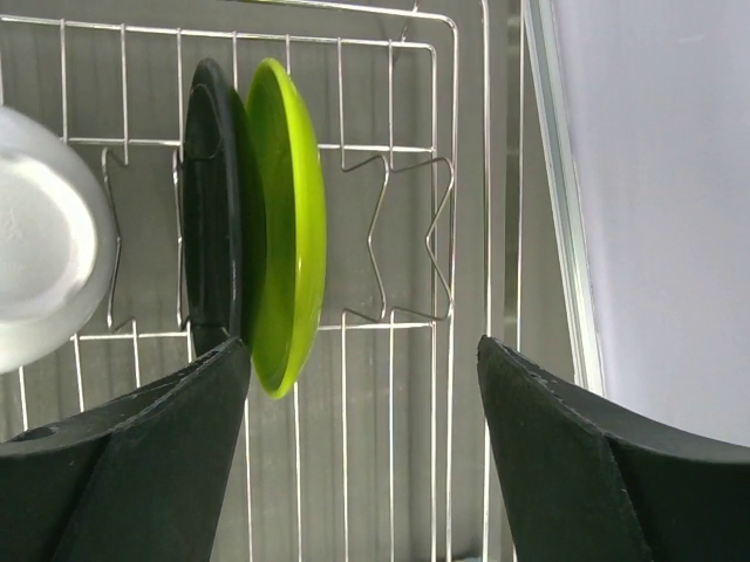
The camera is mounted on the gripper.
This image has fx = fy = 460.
Q1. Before grasping the dish rack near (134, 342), should you move the gripper right?
A1. No.

Q2. Please estimate how far the small white bowl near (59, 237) lies ahead of the gripper tips along its pointing axis.
A2. Approx. 3.7 centimetres.

Q3. remaining fingertip advance to the dish rack?
A3. Approx. 7.4 centimetres.

Q4. how far away is the green plate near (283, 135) from the camera in this shot
A4. Approx. 15.9 centimetres.

Q5. State the lateral offset of the small white bowl with respect to the gripper tips.
A5. 10.8 centimetres to the left.

Q6. State whether the green plate appears left or right of the gripper.
A6. Left.

